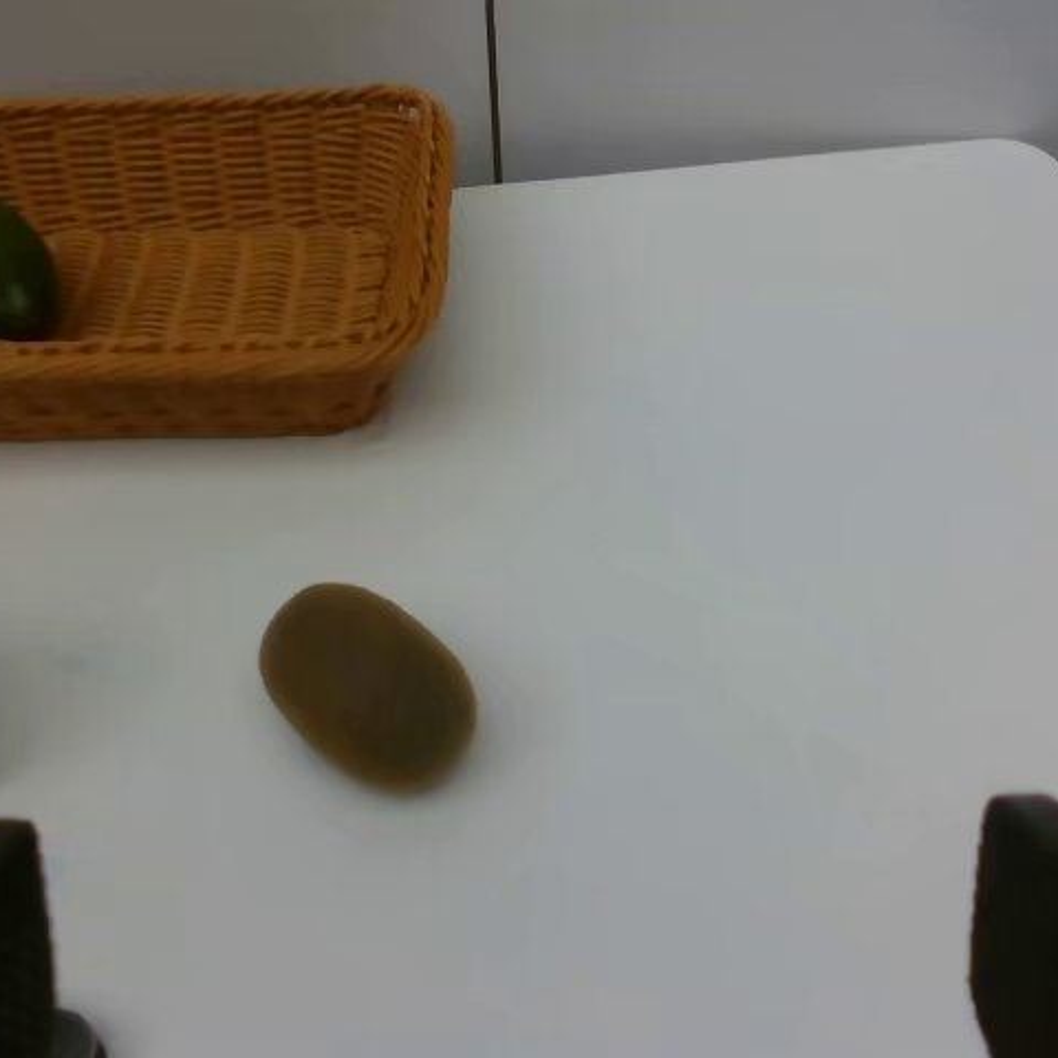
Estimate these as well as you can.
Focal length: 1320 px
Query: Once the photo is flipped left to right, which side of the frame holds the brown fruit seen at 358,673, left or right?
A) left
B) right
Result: B
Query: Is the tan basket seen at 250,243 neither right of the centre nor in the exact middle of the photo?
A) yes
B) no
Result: A
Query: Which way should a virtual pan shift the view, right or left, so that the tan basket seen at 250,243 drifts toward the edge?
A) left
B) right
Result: B
